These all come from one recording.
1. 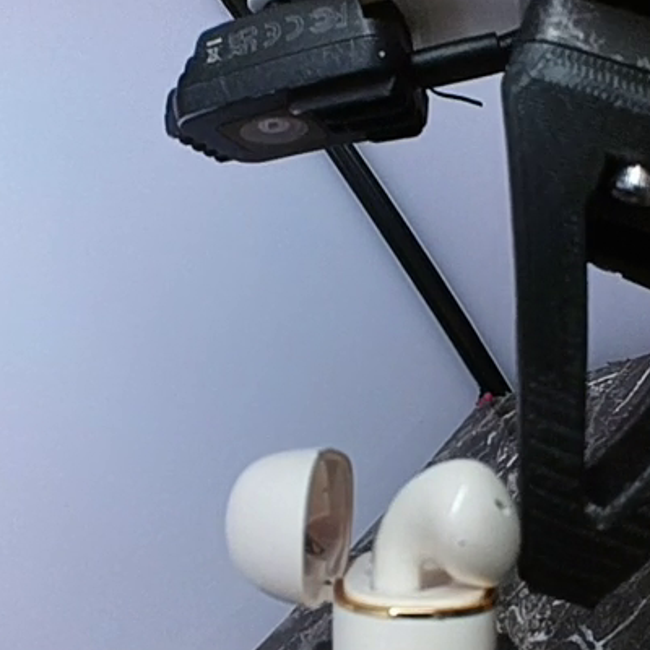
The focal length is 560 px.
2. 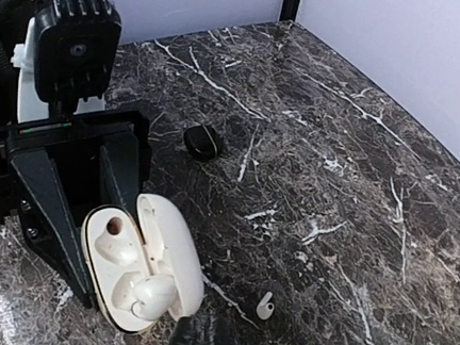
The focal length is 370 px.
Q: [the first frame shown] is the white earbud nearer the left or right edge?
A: right
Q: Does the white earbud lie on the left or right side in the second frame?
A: left
